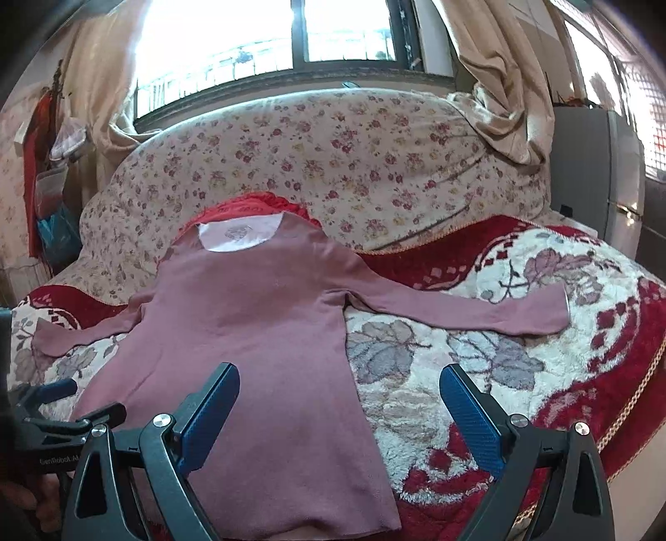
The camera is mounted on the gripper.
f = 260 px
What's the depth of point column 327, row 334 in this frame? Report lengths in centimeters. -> ~33.7 centimeters
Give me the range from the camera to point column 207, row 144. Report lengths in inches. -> ~22.5 inches
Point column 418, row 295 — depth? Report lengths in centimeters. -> ~43.6 centimeters
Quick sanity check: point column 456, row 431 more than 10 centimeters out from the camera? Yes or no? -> yes
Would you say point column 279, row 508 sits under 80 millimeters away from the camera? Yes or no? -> no
